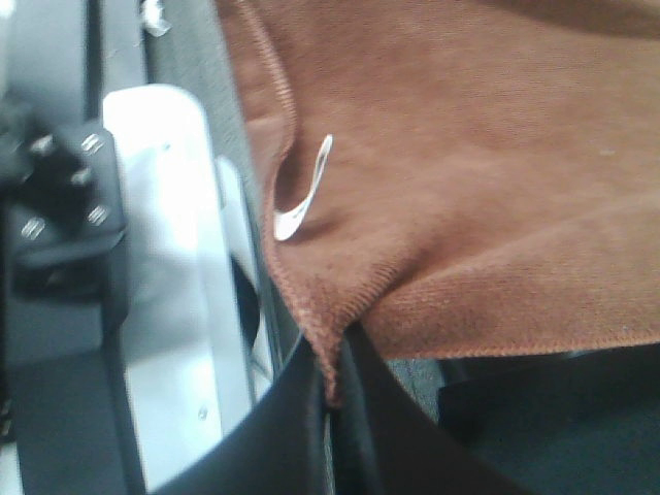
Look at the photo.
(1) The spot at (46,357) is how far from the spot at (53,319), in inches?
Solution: 0.8 inches.
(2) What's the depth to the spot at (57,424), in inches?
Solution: 10.7 inches.
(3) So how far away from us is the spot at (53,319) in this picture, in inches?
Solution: 11.1 inches.
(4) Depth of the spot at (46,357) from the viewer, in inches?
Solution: 10.9 inches.
